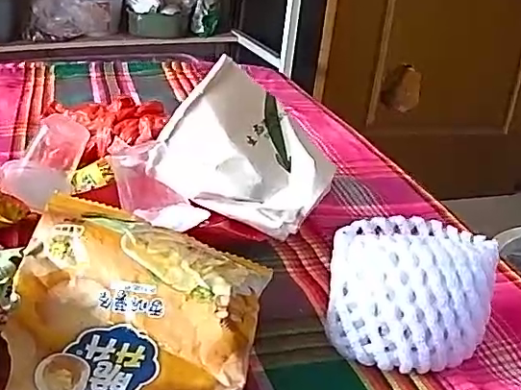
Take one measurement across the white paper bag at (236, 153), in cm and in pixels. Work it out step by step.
Real size ≈ 7.9 cm
Opposite edges: (178, 107), (309, 211)
Size in pixels = √((309 - 178)² + (211 - 107)²) = 167 px
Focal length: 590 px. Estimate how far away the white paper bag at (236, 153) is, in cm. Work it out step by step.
Distance = focal length · real size / size in pixels = 590 · 7.9 / 167 = 27.9 cm
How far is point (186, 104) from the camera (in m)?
0.261
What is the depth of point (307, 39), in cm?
131.6
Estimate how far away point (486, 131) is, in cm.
154.8
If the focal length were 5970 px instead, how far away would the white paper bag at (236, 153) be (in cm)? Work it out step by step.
Distance = focal length · real size / size in pixels = 5970 · 7.9 / 167 = 282.4 cm
